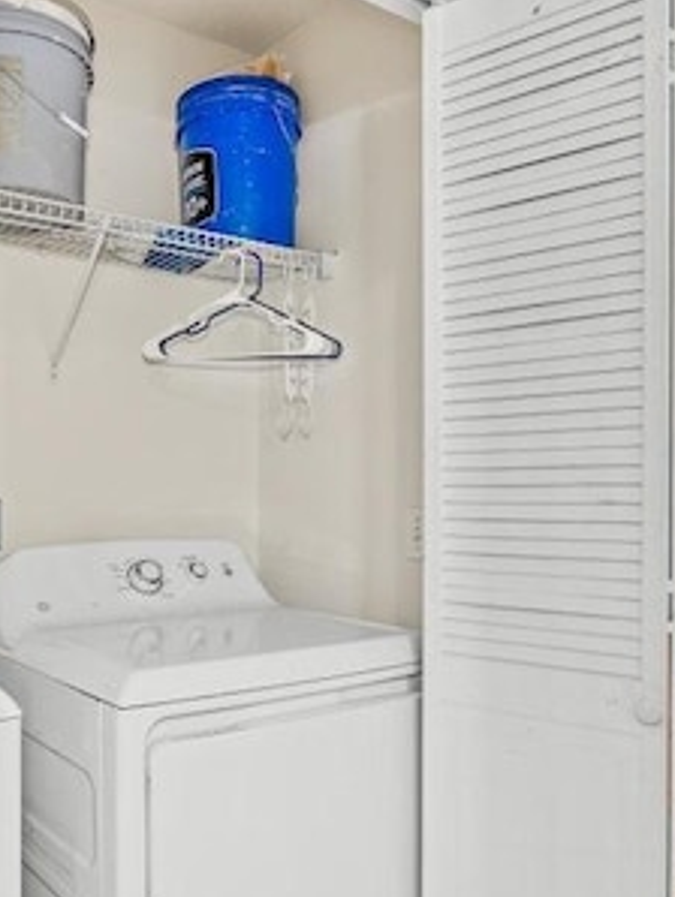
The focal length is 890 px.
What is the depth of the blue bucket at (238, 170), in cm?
192.2
